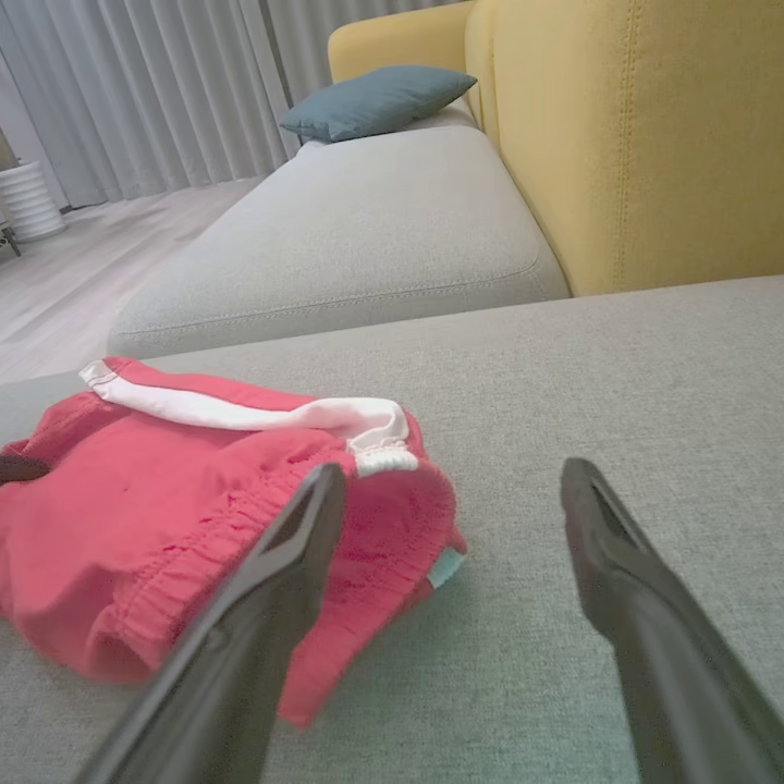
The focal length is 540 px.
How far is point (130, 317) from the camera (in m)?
0.64
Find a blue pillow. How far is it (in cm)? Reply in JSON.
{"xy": [369, 105], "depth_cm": 150.2}
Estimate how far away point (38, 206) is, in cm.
287.7
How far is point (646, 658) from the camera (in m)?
0.07
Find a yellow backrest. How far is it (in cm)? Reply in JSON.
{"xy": [712, 129], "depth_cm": 44.3}
